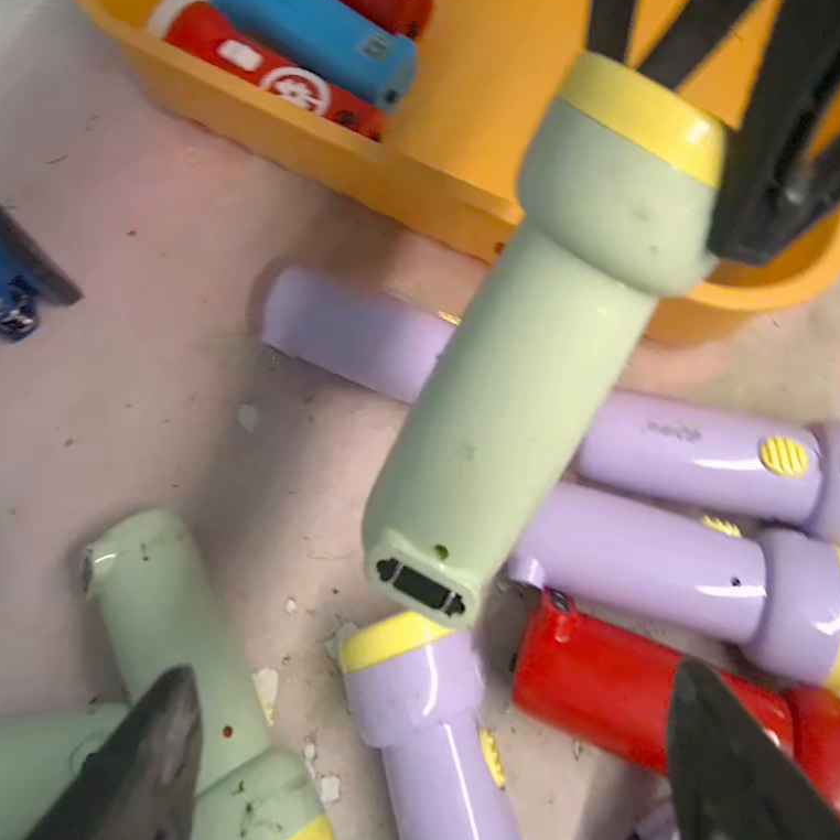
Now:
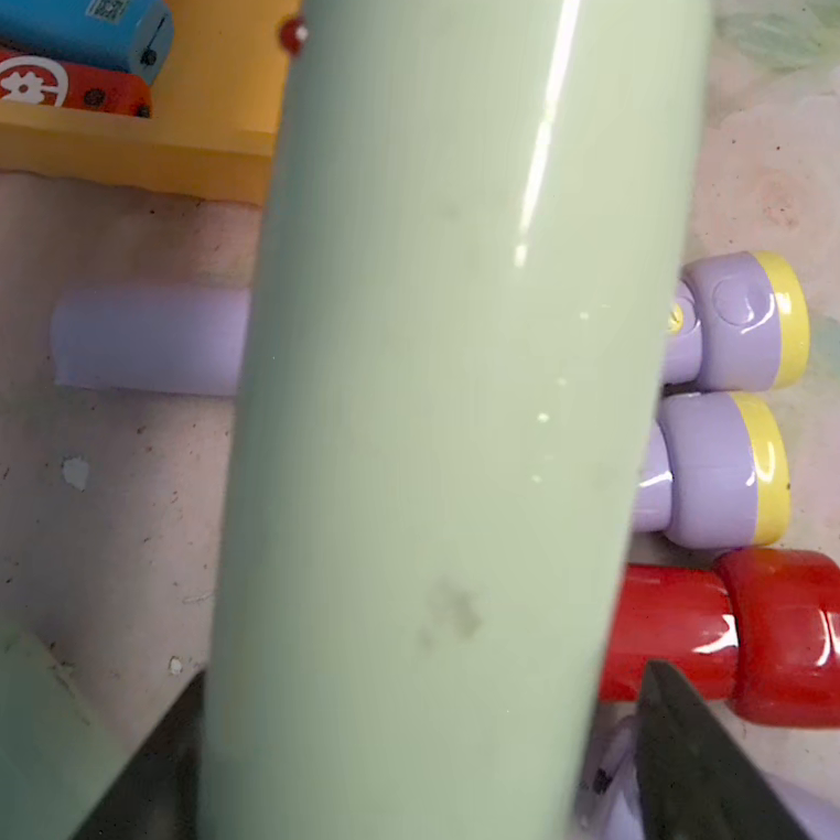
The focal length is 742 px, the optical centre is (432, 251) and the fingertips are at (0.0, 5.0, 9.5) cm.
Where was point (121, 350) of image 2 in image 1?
[321, 330]
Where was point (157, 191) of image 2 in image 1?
[370, 207]
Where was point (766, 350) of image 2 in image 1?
out of view
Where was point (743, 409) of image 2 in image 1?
out of view
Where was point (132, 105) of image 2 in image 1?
[371, 131]
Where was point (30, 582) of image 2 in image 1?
[191, 494]
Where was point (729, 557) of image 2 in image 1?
[798, 691]
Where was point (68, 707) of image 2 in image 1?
[207, 605]
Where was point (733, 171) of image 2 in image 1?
out of view
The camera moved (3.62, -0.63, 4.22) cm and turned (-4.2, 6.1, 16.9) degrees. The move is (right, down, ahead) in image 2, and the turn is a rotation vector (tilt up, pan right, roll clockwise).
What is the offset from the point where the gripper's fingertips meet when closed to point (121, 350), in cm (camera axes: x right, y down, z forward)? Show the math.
Match in image 1: (321, 330)
Lens distortion: small
With the camera's turn undone = (321, 330) rotated by (4.2, -6.1, -16.9) degrees = (261, 318)
Shift in x = 261 − 121 = 140 px
Pixels from centre = 261 − 432 = -171 px
Depth = (focal length × move right − pixels from centre × move ahead) / shift = (742 × 3.62 − (-171) × 4.22) / 140 = (2686.04 − (-721.62)) / 140 = 3407.66 / 140 = 24.3 cm
Right of the camera ≈ -10.2 cm
Down from the camera ≈ 3.0 cm
Offset = (right, down, depth) − fingertips = (-10.2, 3.0, 24.3) − (0.0, 5.0, 9.5) = (-10.2, -2.0, 14.8) cm
Between the fingers? no
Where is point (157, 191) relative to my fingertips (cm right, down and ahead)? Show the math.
Match in image 1: (370, 207)
Lens distortion: small
With the camera's turn undone = (370, 207) rotated by (4.2, -6.1, -16.9) degrees = (271, 184)
Shift in x = 271 − 157 = 114 px
Pixels from centre = 271 − 432 = -161 px
Depth = (focal length × move right − pixels from centre × move ahead) / shift = (742 × 3.62 − (-161) × 4.22) / 114 = (2686.04 − (-679.42)) / 114 = 3365.46 / 114 = 29.5 cm
Right of the camera = (x − centre x) × depth / focal length = (157 − 432) × 29.5 / 742 = -10.9 cm
Down from the camera = (y − centre y) × depth / focal length = (191 − 251) × 29.5 / 742 = -2.4 cm
Offset = (right, down, depth) − fingertips = (-10.9, -2.4, 29.5) − (0.0, 5.0, 9.5) = (-10.9, -7.4, 20.0) cm
Between the fingers? no
